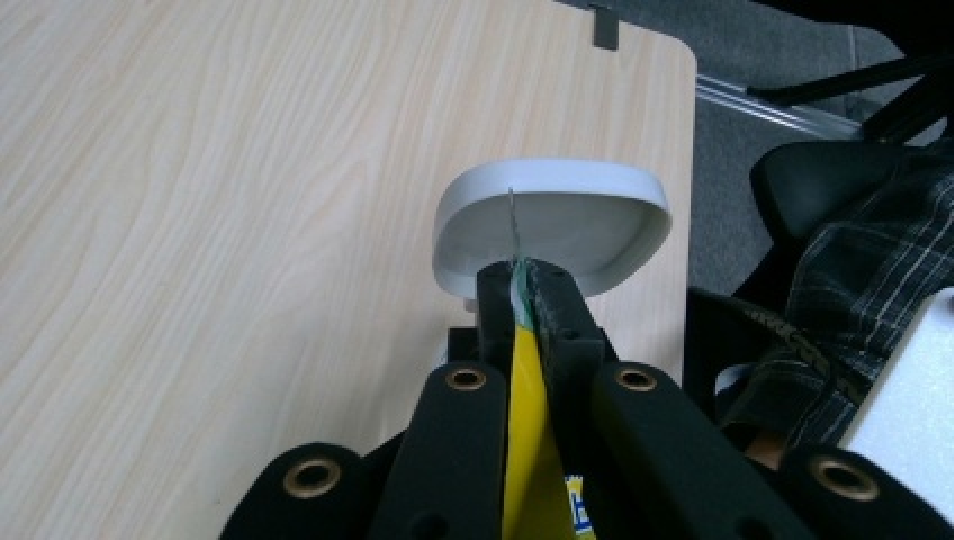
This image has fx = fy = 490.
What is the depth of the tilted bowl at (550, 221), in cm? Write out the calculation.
Real size ~ 7.2 cm
Edge pixels: (434, 229), (668, 225)
Size in pixels = sqrt((668 - 434)**2 + (229 - 225)**2) = 234 px
Distance from the camera = focal length * real size / size in pixels = 490 * 7.2 / 234 = 15.1 cm
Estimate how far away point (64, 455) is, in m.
0.243
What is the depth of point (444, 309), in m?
0.303
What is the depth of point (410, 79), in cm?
36.7
